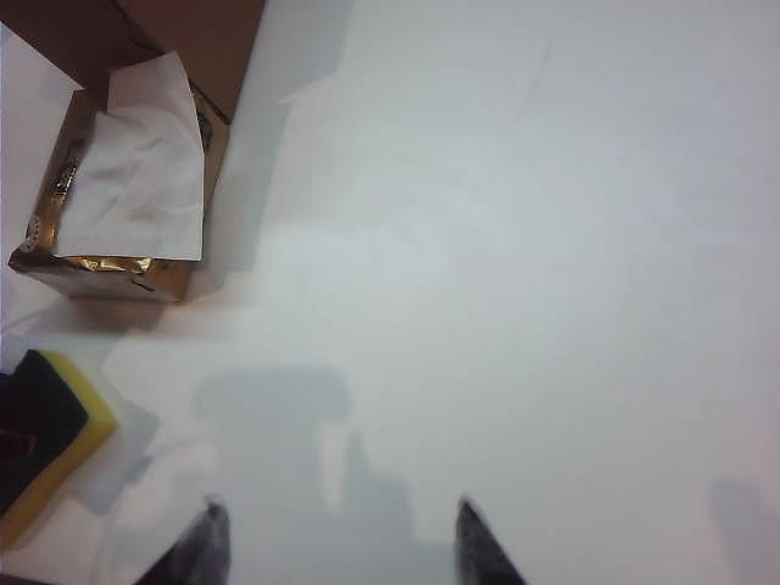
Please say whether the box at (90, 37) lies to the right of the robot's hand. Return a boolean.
False
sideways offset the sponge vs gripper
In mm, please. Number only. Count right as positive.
-209
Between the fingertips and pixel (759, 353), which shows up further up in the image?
Pixel (759, 353)
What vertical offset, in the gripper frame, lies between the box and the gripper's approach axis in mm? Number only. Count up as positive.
36
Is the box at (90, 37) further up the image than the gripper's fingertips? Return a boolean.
True
